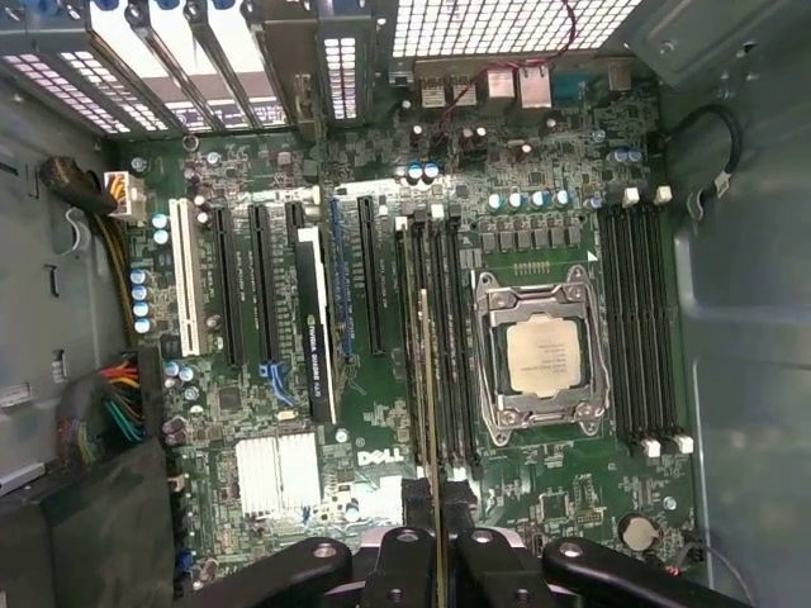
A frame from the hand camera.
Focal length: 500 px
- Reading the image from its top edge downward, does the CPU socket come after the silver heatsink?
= no
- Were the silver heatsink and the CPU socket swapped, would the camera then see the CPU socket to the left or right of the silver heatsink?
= left
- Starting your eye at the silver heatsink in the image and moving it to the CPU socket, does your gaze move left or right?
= right
